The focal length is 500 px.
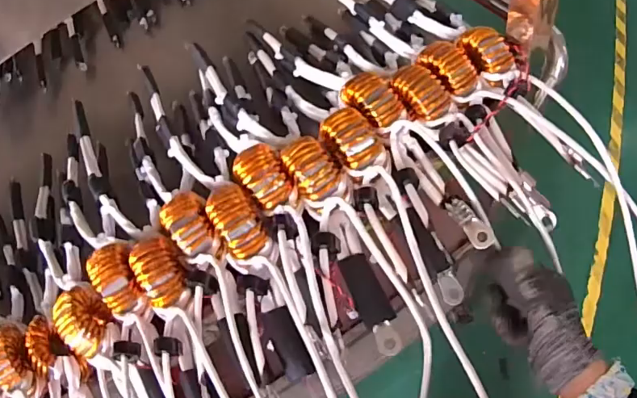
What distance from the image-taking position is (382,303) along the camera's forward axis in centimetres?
43.3

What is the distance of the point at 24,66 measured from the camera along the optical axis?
72.6 cm

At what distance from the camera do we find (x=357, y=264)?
44.6 cm

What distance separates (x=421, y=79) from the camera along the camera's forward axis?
0.485 m

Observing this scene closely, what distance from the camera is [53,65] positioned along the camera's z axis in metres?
0.734
